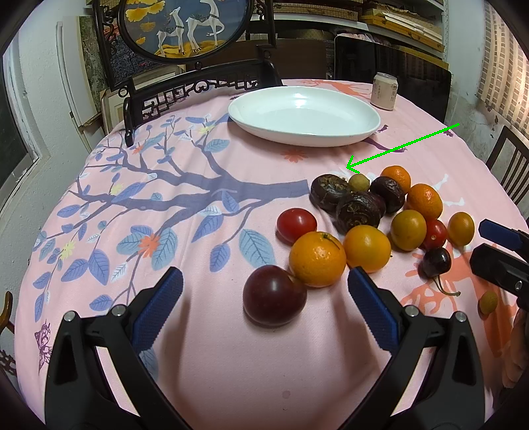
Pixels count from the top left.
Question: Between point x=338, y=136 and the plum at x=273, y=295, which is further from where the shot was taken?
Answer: point x=338, y=136

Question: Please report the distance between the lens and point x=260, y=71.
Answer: 435 millimetres

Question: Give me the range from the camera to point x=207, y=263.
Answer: 159 millimetres

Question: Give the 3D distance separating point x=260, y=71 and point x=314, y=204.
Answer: 424 millimetres

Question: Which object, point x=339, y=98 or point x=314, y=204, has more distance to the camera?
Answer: point x=339, y=98

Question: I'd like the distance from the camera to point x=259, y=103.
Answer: 350 millimetres

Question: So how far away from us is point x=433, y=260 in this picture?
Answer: 122 millimetres

